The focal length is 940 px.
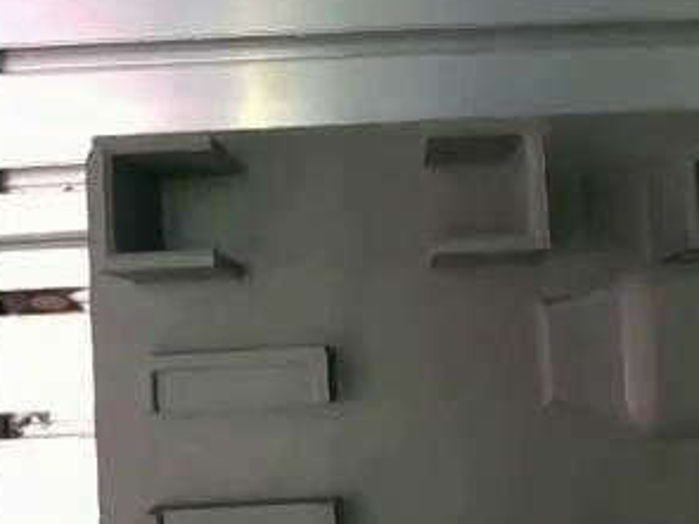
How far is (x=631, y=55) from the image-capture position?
30.8cm

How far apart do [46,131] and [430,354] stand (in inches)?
5.70

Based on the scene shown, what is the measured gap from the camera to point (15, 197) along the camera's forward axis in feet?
1.033

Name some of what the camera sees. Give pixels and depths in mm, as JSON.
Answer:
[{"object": "grey fixture plate", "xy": [444, 432], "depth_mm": 294}]

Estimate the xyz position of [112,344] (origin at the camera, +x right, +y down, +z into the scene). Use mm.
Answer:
(-74, 26, 302)

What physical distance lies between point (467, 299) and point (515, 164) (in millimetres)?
46

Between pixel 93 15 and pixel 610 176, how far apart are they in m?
0.177

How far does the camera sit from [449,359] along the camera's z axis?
0.969ft

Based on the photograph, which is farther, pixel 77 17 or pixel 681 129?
pixel 77 17

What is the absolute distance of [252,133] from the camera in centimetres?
30.6

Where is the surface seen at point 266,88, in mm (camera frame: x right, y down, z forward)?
(-27, -56, 312)

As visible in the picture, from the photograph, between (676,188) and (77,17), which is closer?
(676,188)

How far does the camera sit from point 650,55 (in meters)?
0.307

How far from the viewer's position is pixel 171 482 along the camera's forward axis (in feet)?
0.972

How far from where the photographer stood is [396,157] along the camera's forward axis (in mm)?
302

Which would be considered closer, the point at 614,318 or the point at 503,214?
the point at 614,318

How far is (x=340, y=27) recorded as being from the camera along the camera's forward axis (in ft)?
1.030

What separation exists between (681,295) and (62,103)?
0.740ft
